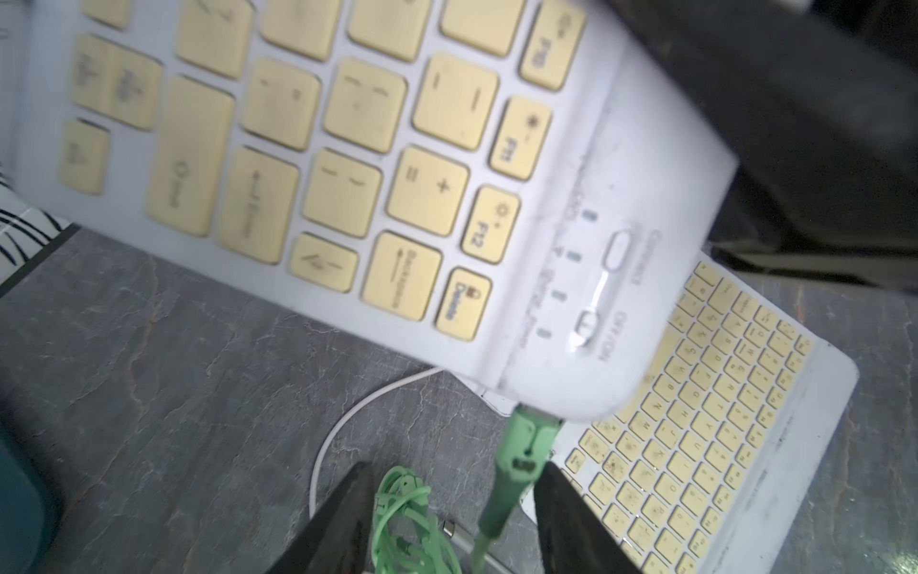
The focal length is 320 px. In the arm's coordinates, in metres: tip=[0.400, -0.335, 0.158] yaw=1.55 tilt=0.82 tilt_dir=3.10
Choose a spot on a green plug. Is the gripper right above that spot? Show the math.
Green plug: pixel (526, 443)
Going straight down, the gripper lands at: (454, 439)
Error right in the image ~ 0.016 m
Error up in the image ~ 0.009 m
Image right, in the arm's axes = (cos(yaw), sin(yaw)) = (cos(1.55), sin(1.55)) = (0.021, 1.000)
Image up, in the arm's axes = (-sin(yaw), cos(yaw)) = (-1.000, 0.021)
Move = error right * image right + error up * image up = 0.016 * (0.021, 1.000) + 0.009 * (-1.000, 0.021) = (-0.009, 0.016) m
Target = tip + move = (0.400, -0.335) + (-0.009, 0.016) = (0.391, -0.319) m
Length of the move = sqrt((-0.009)**2 + 0.016**2) = 0.018 m
Lined up (within 0.02 m)? 0.018 < 0.02, so yes
